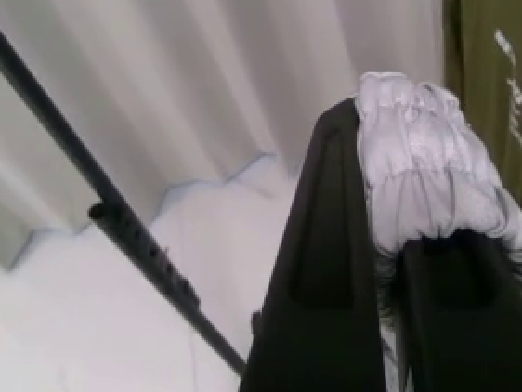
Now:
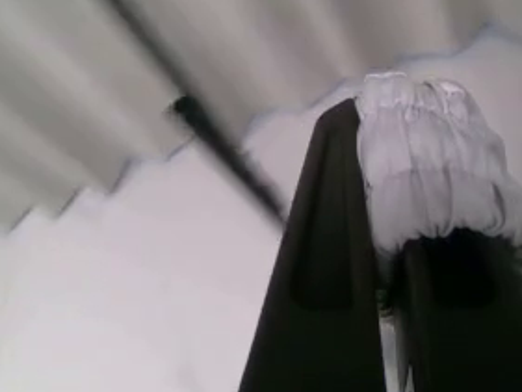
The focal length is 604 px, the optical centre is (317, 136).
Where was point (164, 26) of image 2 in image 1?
[84, 102]
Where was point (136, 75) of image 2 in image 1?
[50, 148]
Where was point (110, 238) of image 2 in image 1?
[4, 317]
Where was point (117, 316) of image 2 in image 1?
out of view
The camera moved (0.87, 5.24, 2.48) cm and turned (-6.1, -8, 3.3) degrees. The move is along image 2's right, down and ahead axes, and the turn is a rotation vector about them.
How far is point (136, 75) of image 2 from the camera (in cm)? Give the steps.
In image 1: (50, 148)
Lens distortion: small
With the camera's turn undone = (50, 148) rotated by (6.1, 8, -3.3) degrees = (144, 97)
Parallax in y = 97 - 75 = 22 px
Pixels from centre = 97 - 136 = -39 px
Depth = (focal length * move down - pixels from centre * move ahead) / parallax = (604 * 5.24 - (-39) * 2.48) / 22 = (3164.96 - (-96.72)) / 22 = 3261.68 / 22 = 148.3 cm
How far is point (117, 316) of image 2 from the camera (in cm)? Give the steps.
In image 1: out of view, so can't triangulate
Estimated depth: about 148.6 cm
